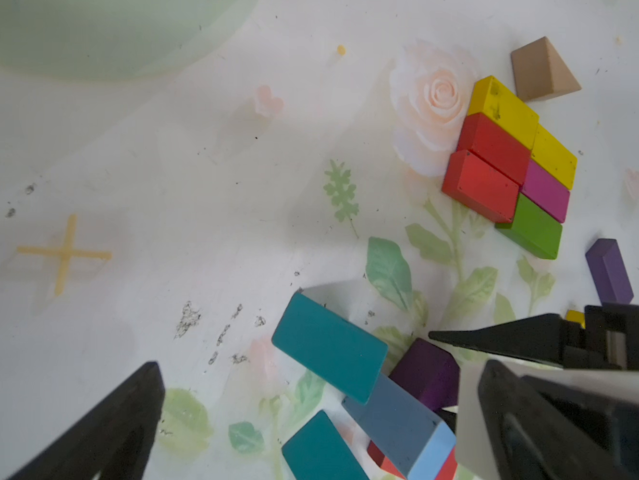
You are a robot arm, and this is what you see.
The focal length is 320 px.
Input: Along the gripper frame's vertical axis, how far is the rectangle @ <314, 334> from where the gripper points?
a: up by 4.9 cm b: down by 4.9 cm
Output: b: down by 4.9 cm
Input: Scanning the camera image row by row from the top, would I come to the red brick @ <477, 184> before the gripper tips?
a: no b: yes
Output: b: yes
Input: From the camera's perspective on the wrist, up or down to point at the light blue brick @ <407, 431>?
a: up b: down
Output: b: down
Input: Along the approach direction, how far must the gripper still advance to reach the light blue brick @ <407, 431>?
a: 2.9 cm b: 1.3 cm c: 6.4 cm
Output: a: 2.9 cm
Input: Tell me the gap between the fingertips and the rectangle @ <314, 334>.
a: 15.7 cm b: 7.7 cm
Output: b: 7.7 cm
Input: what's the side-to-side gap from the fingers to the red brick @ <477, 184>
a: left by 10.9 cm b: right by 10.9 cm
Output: b: right by 10.9 cm
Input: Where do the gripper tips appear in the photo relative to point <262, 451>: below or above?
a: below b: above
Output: b: above
